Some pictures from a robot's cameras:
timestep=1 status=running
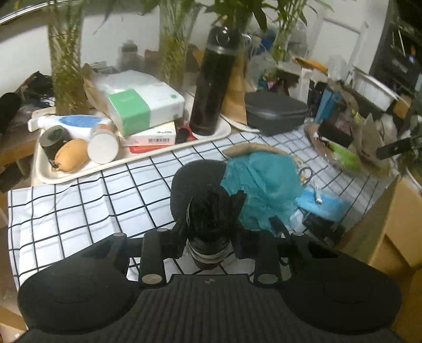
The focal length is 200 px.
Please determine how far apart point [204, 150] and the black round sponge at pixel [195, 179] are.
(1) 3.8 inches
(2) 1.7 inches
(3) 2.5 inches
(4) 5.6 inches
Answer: 4
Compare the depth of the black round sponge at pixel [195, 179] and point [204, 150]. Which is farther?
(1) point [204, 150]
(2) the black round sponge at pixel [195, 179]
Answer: 1
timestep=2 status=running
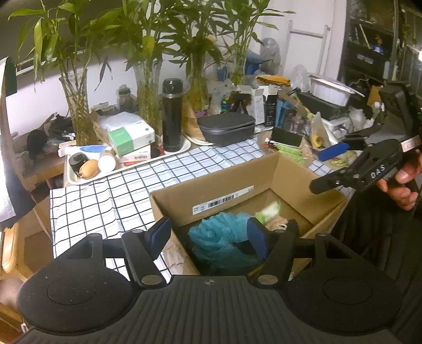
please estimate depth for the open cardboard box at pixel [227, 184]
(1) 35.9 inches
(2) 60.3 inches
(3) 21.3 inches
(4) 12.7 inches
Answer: 4
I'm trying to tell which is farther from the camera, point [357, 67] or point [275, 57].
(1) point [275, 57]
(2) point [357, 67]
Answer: 1
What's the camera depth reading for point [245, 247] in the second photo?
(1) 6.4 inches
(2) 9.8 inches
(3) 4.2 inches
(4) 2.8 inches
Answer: 2
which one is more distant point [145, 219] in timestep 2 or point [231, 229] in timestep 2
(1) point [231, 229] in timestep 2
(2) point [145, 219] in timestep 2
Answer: 2
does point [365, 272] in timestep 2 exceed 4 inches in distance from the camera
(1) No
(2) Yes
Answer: 1
